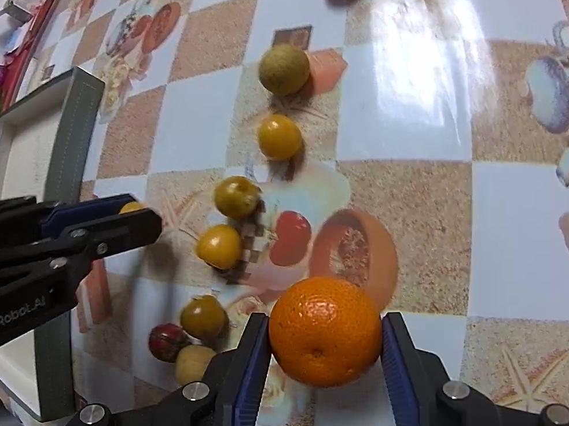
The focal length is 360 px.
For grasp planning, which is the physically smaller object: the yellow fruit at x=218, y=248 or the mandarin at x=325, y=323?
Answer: the yellow fruit
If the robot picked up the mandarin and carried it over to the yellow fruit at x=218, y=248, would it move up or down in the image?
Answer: up
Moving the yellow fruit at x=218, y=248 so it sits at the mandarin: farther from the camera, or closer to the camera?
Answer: closer
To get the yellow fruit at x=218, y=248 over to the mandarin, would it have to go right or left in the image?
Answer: right
